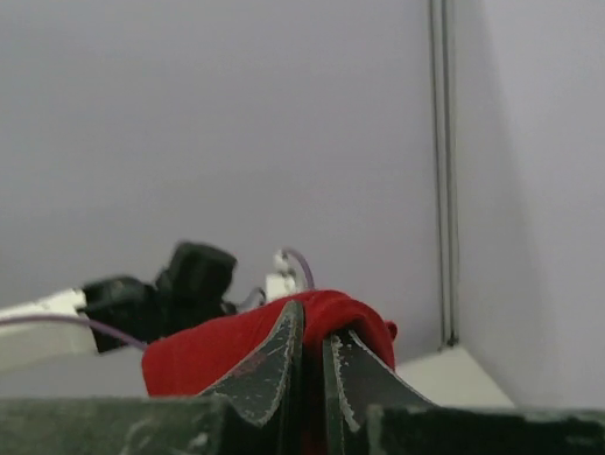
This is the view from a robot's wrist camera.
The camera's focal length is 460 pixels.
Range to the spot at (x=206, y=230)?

30.6 in

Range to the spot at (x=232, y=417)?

1.3 in

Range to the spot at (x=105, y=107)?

26.5 in

